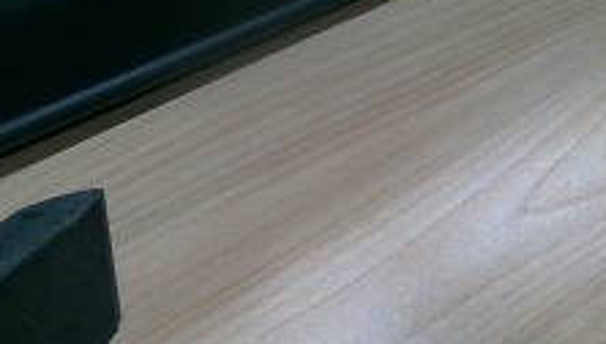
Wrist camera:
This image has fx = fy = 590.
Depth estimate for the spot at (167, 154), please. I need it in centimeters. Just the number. 17.4
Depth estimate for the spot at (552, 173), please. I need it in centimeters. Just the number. 15.2
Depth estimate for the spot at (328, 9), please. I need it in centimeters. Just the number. 20.9
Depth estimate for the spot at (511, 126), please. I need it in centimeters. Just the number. 16.5
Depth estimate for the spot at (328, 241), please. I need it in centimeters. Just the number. 14.5
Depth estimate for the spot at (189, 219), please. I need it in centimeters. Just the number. 15.6
